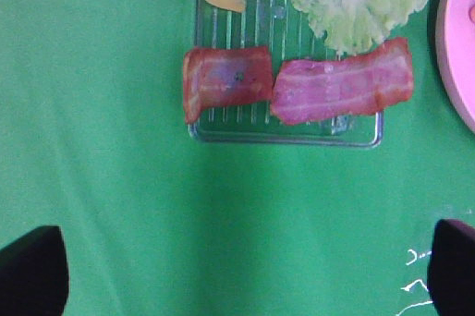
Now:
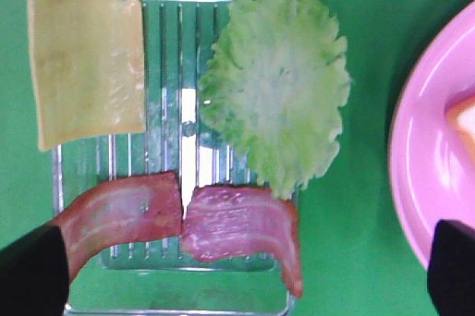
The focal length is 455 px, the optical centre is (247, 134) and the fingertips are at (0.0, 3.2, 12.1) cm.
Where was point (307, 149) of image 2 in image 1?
out of view
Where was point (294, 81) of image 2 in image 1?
out of view
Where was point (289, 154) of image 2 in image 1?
[381, 10]
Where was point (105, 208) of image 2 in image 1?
[211, 72]
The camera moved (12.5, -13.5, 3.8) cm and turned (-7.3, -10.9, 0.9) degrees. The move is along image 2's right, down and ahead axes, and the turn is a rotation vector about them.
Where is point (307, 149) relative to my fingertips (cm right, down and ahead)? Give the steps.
In image 1: out of view, so can't triangulate
Depth ≈ 22.4 cm
Right of the camera = (x − centre x) × depth / focal length = (307 − 247) × 22.4 / 455 = 3.0 cm
Down from the camera = (y − centre y) × depth / focal length = (149 − 134) × 22.4 / 455 = 0.7 cm
From the fingertips = (right, down, depth) − fingertips = (3.0, 0.7, 22.4) − (0.0, 3.2, 12.1) = (3.0, -2.5, 10.3) cm
If I closed now, would that point be between the fingertips? no
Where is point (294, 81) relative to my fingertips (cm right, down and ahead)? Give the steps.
In image 1: out of view, so can't triangulate
Depth ≈ 23.4 cm
Right of the camera = (x − centre x) × depth / focal length = (294 − 247) × 23.4 / 455 = 2.4 cm
Down from the camera = (y − centre y) × depth / focal length = (81 − 134) × 23.4 / 455 = -2.7 cm
From the fingertips = (right, down, depth) − fingertips = (2.4, -2.7, 23.4) − (0.0, 3.2, 12.1) = (2.4, -5.9, 11.3) cm
If I closed now, would that point be between the fingertips? no
